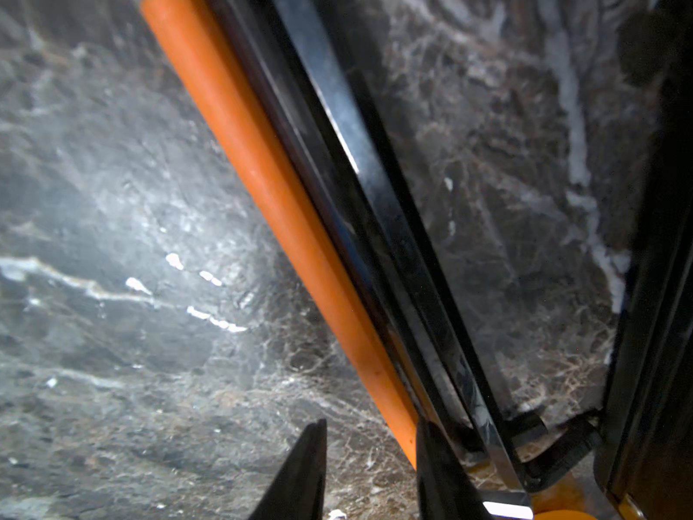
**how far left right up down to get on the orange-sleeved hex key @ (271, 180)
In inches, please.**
left: 0.9in, up: 2.9in

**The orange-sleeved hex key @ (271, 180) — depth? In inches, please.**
2.5in

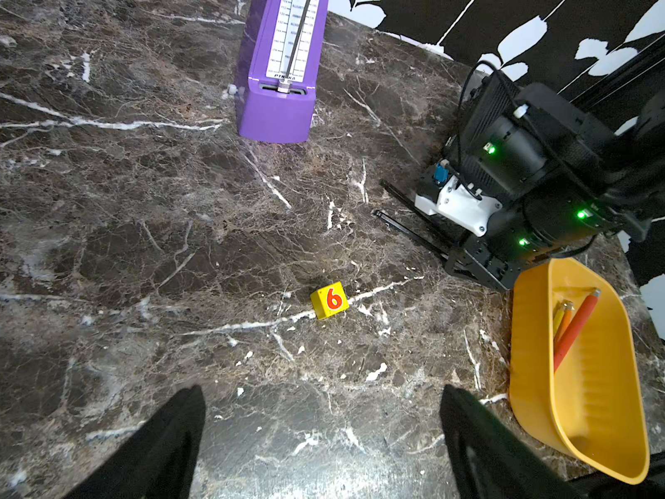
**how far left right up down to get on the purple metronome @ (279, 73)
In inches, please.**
left: 2.0in, up: 4.1in

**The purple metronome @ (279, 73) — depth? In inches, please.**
11.8in

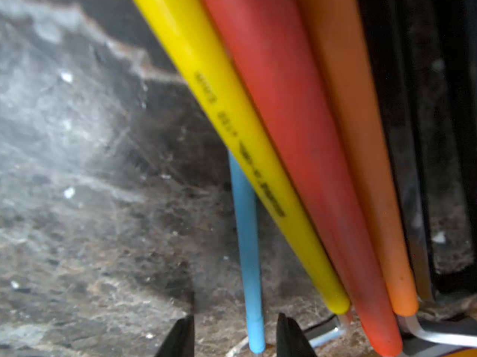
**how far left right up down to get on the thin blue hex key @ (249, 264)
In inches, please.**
right: 0.2in, up: 1.0in

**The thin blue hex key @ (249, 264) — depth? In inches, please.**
3.4in

